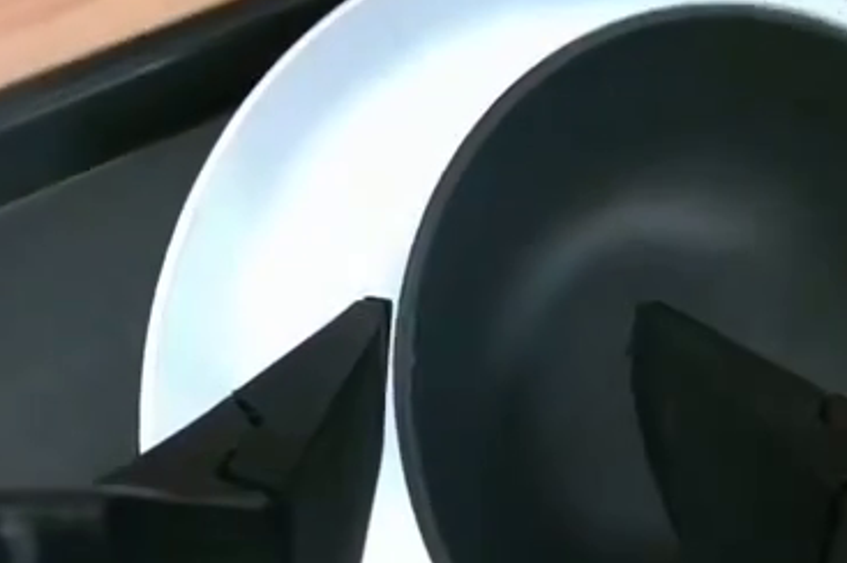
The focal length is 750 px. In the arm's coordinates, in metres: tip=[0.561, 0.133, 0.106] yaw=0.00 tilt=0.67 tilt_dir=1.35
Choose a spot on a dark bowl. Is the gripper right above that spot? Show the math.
Dark bowl: pixel (762, 169)
Where the gripper would land: (427, 392)
Gap right in the picture ≈ 0.076 m
Gap up in the picture ≈ 0.052 m
Picture right, in the arm's axes = (cos(yaw), sin(yaw)) = (cos(0.00), sin(0.00)) = (1.000, 0.000)
Picture up, in the arm's axes = (-sin(yaw), cos(yaw)) = (0.000, 1.000)
Move = gap right · picture right + gap up · picture up = 0.076 · (1.000, 0.000) + 0.052 · (0.000, 1.000) = (0.076, 0.052) m
Target = tip + move = (0.561, 0.133) + (0.076, 0.052) = (0.637, 0.185) m
Distance to move = √(0.076² + 0.052²) = 0.092 m
Lined up (within 0.02 m)? 0.092 ≥ 0.02, so no
